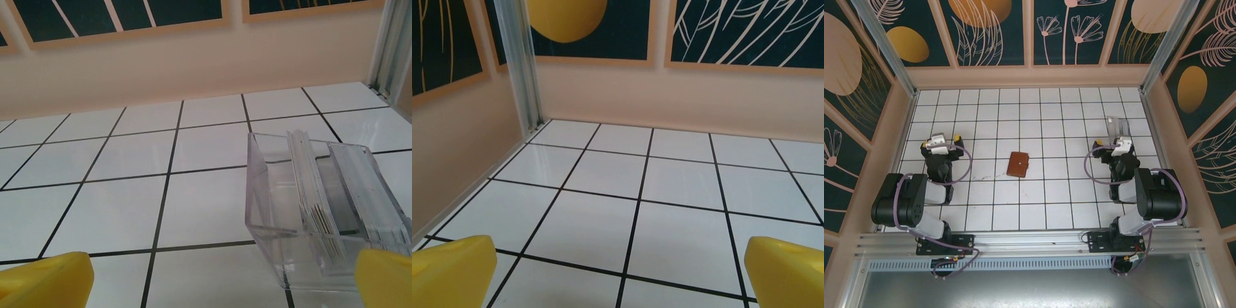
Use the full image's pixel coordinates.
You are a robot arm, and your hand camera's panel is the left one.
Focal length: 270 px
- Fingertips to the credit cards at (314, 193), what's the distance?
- 9.4cm
